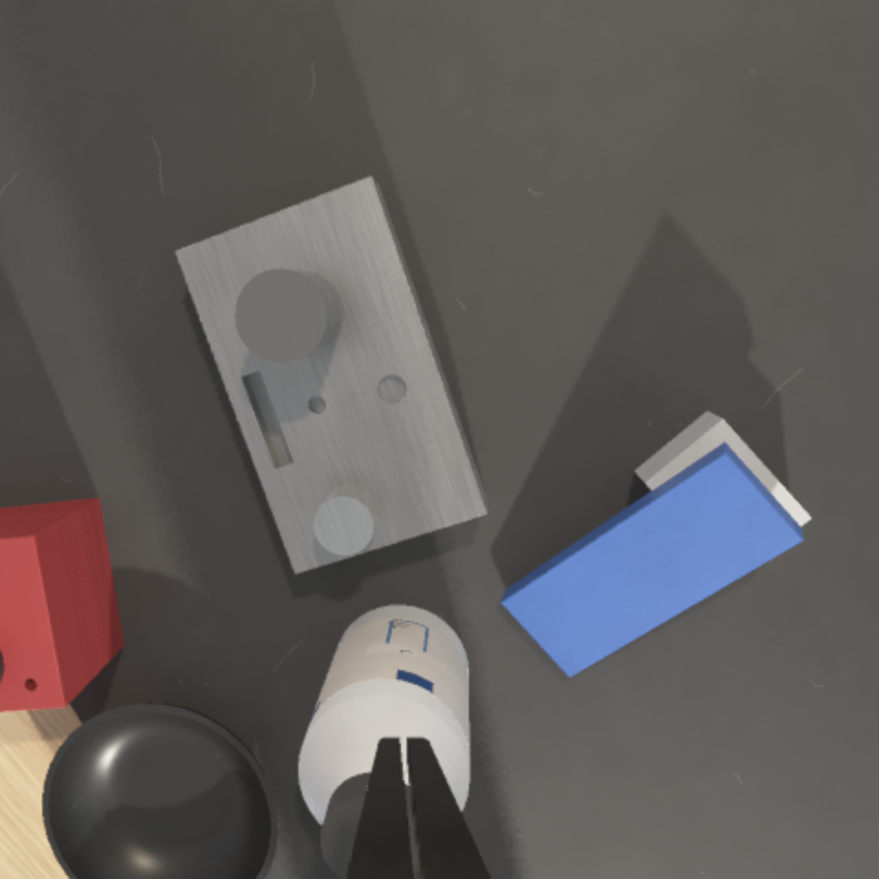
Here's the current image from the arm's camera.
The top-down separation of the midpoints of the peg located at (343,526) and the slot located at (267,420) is 46 millimeters.
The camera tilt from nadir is 9 degrees.
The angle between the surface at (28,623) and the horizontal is 0 degrees.
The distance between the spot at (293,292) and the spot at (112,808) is 254 millimeters.
